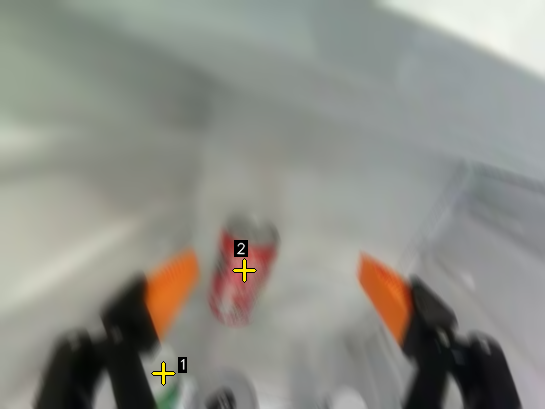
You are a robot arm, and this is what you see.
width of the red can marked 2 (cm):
5
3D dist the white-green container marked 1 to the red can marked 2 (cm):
13
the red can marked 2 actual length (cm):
11
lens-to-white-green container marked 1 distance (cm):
19
